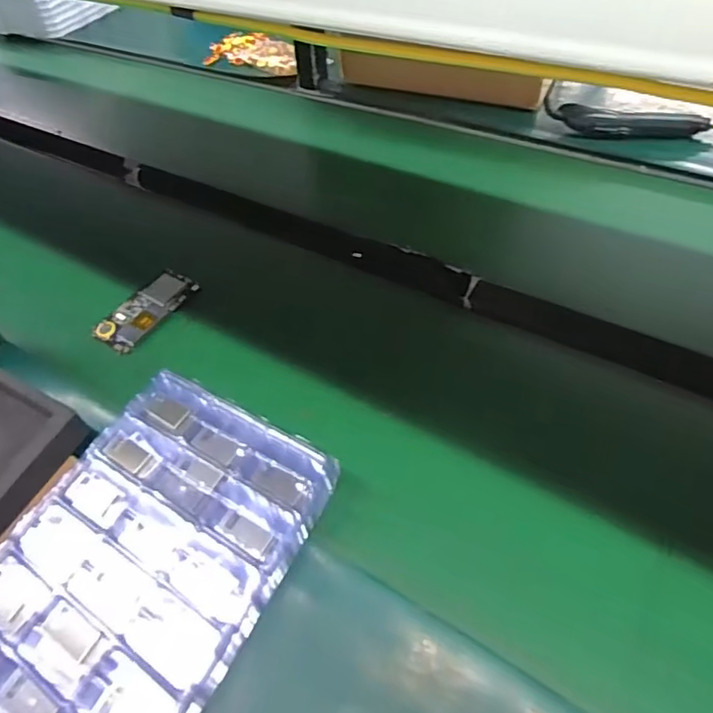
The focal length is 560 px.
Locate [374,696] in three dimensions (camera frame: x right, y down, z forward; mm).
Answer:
(11, 236, 432)

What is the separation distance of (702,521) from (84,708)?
57.2 cm

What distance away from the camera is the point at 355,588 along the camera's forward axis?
45.5 cm

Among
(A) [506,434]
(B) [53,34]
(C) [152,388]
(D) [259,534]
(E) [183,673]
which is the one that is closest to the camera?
(E) [183,673]

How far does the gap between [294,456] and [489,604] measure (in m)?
0.202

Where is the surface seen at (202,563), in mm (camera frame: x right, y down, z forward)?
(-123, 159, 459)

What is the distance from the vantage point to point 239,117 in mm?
1301

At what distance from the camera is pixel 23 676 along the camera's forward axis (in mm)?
420

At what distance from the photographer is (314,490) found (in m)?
0.474

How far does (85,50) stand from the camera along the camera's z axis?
1250 mm

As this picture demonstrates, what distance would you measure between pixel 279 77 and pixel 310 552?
88.6 centimetres

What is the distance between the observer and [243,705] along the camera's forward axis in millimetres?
426

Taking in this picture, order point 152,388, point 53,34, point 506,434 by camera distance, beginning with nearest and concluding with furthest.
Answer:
point 152,388 < point 506,434 < point 53,34

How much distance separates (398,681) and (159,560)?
0.198 meters

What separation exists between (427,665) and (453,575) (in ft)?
0.292

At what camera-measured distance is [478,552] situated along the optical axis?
51.8 cm

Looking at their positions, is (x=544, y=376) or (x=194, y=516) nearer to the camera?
(x=194, y=516)

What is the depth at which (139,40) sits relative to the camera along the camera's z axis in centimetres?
138.1

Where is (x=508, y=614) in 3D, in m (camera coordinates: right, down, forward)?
(0.123, 0.209, 0.503)

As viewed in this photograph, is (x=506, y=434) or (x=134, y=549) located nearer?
(x=134, y=549)

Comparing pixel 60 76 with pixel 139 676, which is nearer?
pixel 139 676

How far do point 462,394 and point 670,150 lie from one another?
1.680ft

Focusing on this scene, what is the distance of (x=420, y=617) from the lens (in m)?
0.443
